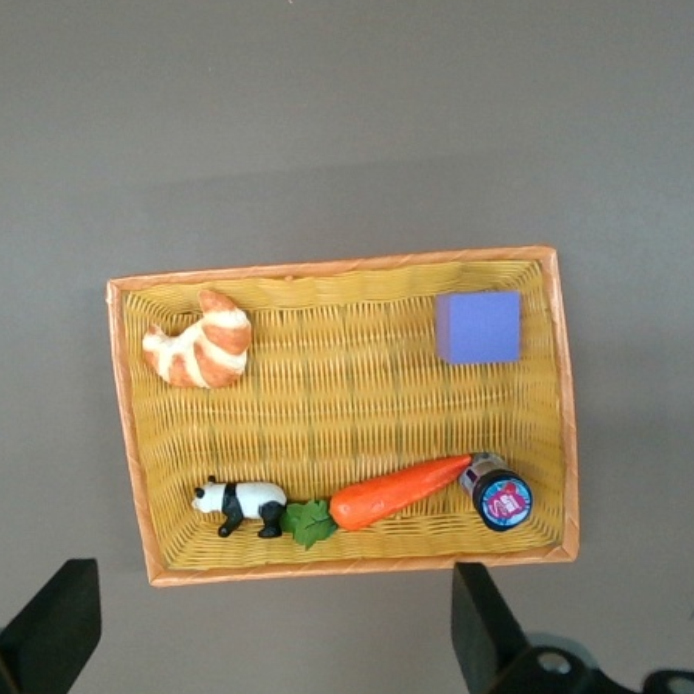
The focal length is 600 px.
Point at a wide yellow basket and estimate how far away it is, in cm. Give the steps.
Pixel: (344, 398)
Endpoints: (124, 435), (572, 400)
Size in pixels = √((572 - 124)² + (435 - 400)²) = 449 px
Physical size ≈ 39.8 cm
Depth = focal length × physical size / size in pixels = 600 × 39.8 / 449 = 53.2 cm
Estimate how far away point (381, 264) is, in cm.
52.1
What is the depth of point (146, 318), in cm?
55.7
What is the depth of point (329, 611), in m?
0.615
